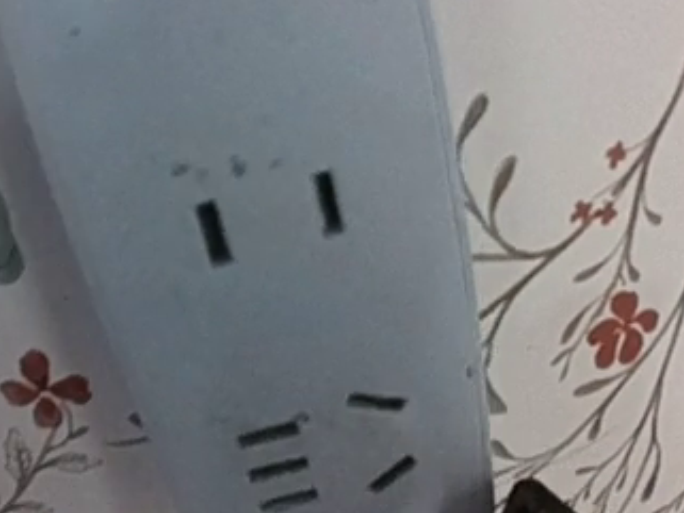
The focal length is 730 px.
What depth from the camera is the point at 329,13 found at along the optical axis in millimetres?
68

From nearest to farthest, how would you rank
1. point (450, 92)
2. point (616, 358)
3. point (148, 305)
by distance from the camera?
point (148, 305) < point (450, 92) < point (616, 358)

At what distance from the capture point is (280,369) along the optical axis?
84 millimetres

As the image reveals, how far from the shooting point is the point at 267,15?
0.220 ft

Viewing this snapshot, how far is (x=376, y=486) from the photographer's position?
96 mm

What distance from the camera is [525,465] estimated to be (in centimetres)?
14.2

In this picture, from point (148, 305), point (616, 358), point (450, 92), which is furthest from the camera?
point (616, 358)

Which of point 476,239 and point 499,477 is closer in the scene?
point 476,239

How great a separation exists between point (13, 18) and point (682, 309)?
0.417ft

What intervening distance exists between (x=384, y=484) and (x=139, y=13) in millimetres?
67

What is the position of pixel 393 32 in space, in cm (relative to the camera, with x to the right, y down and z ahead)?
(0.5, -2.2, 7.0)

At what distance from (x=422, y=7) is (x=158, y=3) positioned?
1.04 inches

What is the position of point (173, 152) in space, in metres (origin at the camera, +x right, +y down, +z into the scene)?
(-0.017, -0.010, 0.071)

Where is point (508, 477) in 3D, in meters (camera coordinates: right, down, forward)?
(0.034, 0.045, 0.142)

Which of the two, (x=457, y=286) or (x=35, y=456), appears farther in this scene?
(x=35, y=456)

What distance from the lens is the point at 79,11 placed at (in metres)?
0.063

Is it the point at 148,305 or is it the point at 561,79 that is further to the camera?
the point at 561,79

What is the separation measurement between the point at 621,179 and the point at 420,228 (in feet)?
0.181

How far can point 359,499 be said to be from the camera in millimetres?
96

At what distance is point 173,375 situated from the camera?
8.2 cm

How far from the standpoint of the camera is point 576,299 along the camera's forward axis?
4.97 inches
